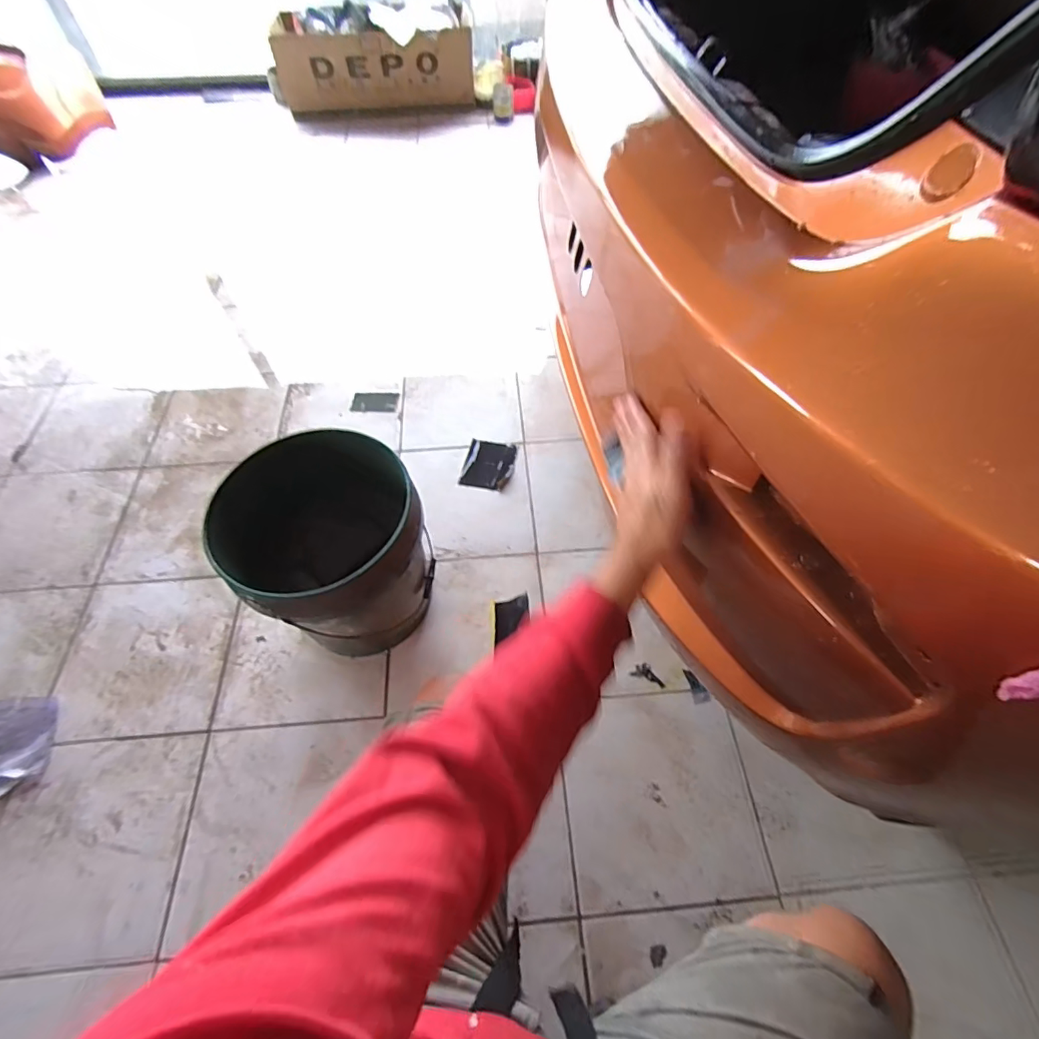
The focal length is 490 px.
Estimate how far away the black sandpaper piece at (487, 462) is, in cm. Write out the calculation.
Endpoints: (464, 461), (513, 471)
Physical span ≈ 11.9 cm
Span in the image = √((513 − 464)² + (471 − 461)²) = 50 px
Distance = focal length × physical span ÷ span in the image = 490 × 11.9 ÷ 50 = 116.6 cm
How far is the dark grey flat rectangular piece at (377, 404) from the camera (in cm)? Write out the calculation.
Endpoints: (351, 403), (398, 402)
Physical span ≈ 12.3 cm
Span in the image = √((398 − 351)² + (403 − 402)²) = 47 px
Distance = focal length × physical span ÷ span in the image = 490 × 12.3 ÷ 47 = 128.2 cm
